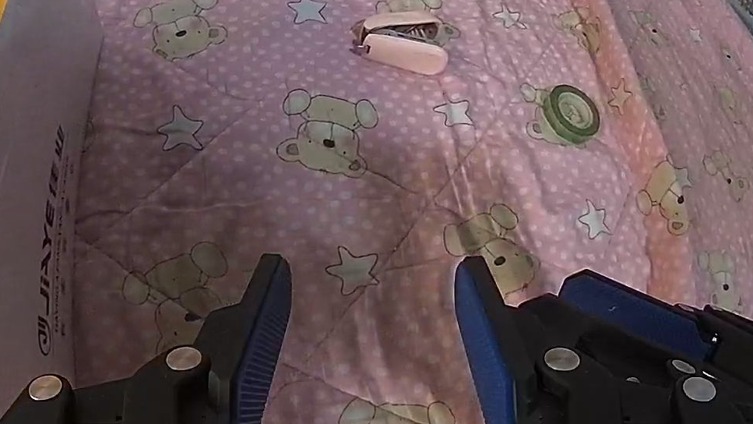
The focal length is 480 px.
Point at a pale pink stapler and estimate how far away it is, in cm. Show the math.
Position in the image: (395, 38)
Edges: (354, 43), (438, 43)
Size in the image = 438 - 354 = 84 px
True size ~ 5.9 cm
Depth = focal length * true size / size in the image = 480 * 5.9 / 84 = 33.7 cm
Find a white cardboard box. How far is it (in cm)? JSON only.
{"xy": [5, 302], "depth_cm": 12.1}
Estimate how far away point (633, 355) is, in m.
0.098
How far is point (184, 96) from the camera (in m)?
0.273
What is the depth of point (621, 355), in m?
0.099
